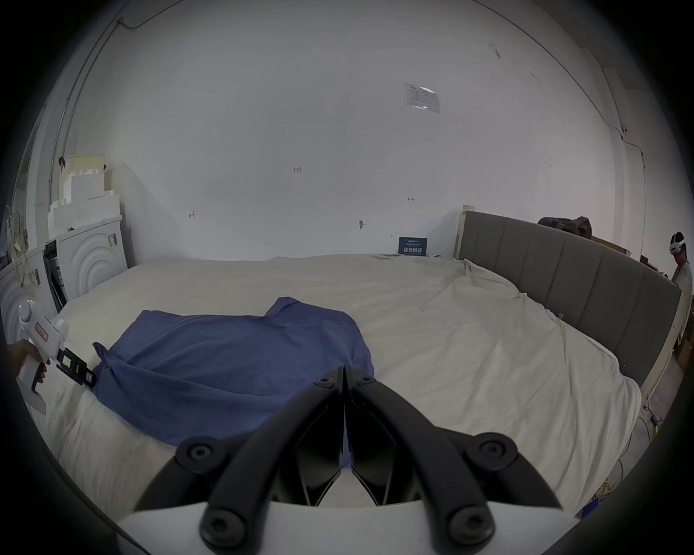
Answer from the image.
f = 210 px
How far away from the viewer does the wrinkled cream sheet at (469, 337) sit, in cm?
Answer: 43.2 centimetres
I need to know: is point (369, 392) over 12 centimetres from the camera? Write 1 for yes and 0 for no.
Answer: 0
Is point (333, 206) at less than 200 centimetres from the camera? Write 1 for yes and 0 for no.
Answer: 1
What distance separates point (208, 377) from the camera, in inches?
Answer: 11.4 inches
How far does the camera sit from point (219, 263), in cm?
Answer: 94.8 centimetres
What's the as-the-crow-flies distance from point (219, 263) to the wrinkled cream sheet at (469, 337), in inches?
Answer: 44.2 inches
